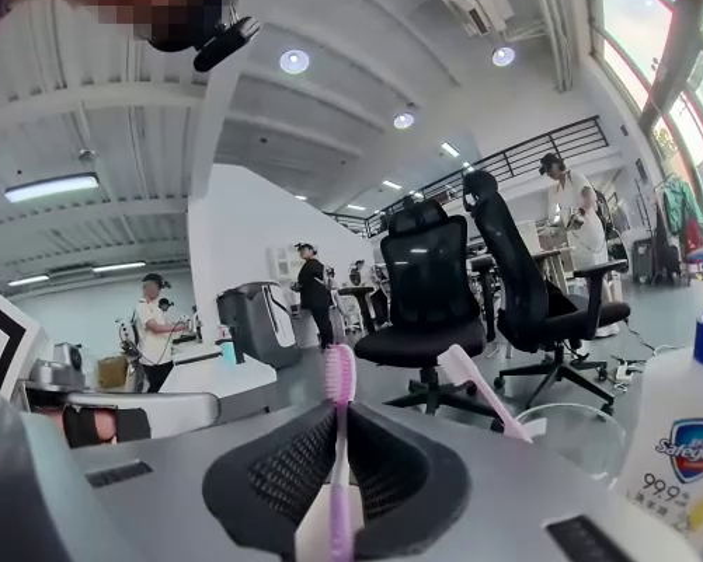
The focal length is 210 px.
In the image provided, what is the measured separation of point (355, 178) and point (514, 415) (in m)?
8.55

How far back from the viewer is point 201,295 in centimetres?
229.1

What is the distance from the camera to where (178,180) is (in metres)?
2.21

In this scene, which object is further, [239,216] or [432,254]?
[239,216]

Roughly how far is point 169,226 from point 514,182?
7751 millimetres

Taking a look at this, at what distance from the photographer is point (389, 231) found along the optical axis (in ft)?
4.30

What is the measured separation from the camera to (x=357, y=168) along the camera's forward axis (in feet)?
25.36

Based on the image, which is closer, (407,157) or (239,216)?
(239,216)

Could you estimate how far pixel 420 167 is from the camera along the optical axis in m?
6.95

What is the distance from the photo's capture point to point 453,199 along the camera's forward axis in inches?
234.43

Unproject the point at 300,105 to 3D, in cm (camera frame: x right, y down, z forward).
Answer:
(-137.8, -503.6, 506.0)

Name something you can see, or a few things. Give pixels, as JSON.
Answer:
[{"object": "clear cup", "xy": [583, 432]}, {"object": "pink toothbrush", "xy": [337, 412]}]

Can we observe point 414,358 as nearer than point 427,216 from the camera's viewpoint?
Yes

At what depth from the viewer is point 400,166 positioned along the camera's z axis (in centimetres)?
694.0

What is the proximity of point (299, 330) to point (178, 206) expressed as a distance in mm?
2721

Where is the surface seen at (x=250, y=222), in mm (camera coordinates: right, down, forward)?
(-1796, -1077, 3525)

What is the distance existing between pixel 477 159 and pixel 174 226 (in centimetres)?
816.6

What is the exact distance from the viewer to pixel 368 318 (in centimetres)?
107.7
